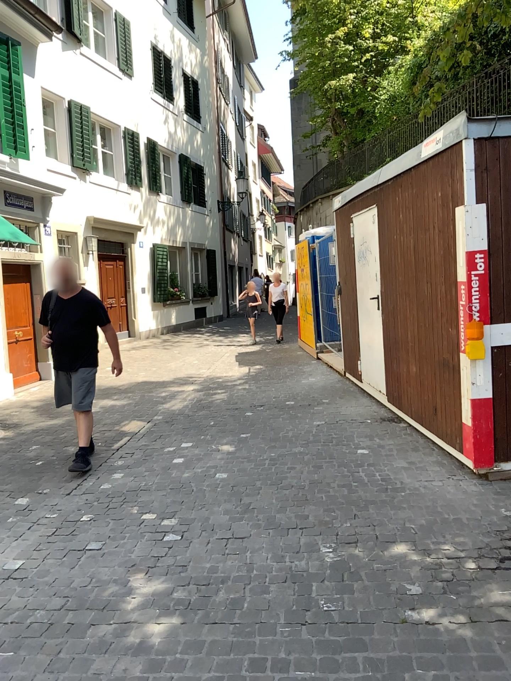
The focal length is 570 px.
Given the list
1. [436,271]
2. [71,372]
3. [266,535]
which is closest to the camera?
[266,535]

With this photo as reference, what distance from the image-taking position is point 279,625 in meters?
2.51

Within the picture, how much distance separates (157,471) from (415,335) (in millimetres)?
2455

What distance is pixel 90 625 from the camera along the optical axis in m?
2.61

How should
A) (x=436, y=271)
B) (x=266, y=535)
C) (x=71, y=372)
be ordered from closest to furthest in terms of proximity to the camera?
(x=266, y=535) → (x=436, y=271) → (x=71, y=372)

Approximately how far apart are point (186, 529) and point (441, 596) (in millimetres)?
1578

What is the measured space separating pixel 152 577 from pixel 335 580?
0.96m

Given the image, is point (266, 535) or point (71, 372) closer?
point (266, 535)

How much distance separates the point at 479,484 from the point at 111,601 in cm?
250

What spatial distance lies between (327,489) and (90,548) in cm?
162

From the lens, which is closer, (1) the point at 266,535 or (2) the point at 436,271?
(1) the point at 266,535

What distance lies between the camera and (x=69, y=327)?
487cm

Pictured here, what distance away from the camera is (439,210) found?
4.26 m

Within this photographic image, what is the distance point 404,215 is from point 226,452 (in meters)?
2.55

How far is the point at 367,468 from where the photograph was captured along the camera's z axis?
14.3 ft

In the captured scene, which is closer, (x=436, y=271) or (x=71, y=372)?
(x=436, y=271)

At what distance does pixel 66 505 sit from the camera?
4.05 metres

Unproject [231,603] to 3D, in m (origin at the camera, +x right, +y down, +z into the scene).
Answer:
(-0.12, 1.26, 2.69)

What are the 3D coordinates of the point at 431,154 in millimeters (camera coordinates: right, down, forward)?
(1260, -1330, 4105)

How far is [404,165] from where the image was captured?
4398mm

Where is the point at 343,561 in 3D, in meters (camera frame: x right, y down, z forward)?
(0.46, 1.17, 2.99)

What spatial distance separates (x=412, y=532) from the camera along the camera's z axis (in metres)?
3.25

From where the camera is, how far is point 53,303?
486cm
